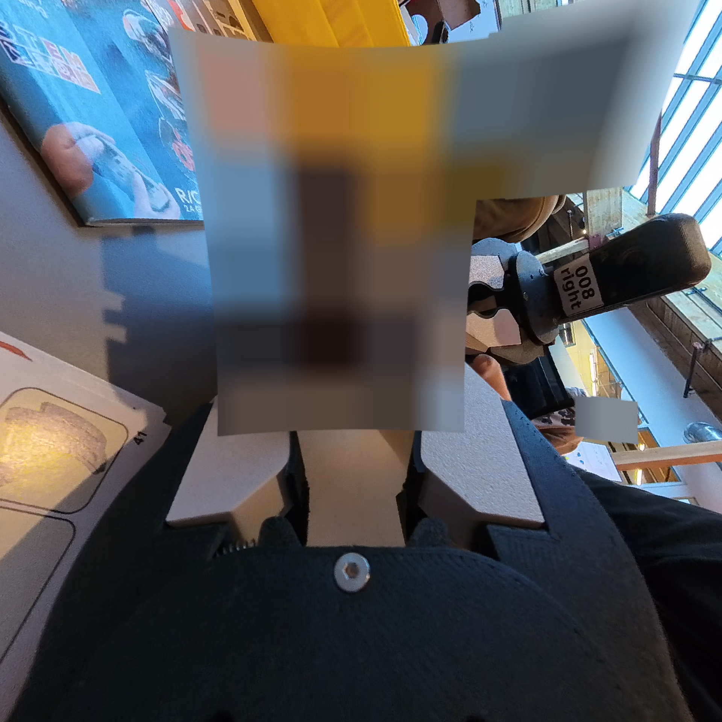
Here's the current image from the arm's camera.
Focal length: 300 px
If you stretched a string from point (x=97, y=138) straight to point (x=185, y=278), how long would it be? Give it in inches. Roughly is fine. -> roughly 2 in
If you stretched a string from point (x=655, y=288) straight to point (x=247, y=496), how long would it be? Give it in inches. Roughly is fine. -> roughly 10 in
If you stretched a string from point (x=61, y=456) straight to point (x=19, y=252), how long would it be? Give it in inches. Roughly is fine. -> roughly 2 in
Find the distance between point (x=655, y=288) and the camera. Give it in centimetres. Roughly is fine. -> roughly 18 cm
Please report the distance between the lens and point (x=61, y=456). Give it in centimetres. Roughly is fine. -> roughly 8 cm
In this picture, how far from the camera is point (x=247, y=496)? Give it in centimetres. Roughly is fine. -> roughly 7 cm
